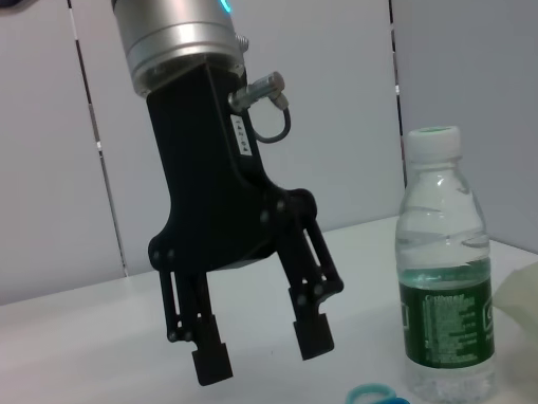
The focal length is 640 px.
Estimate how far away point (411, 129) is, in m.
0.88
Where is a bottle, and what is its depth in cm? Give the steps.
Pixel: (441, 235)
Endpoints: (397, 268), (489, 264)
Apparent size = sqrt((489 - 397)^2 + (268 - 264)^2) = 92 px
Real size ≈ 5.7 cm
Distance from the camera = focal length * real size / apparent size = 640 * 5.7 / 92 = 39.7 cm
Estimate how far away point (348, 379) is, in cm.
47.0
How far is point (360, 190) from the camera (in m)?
0.91
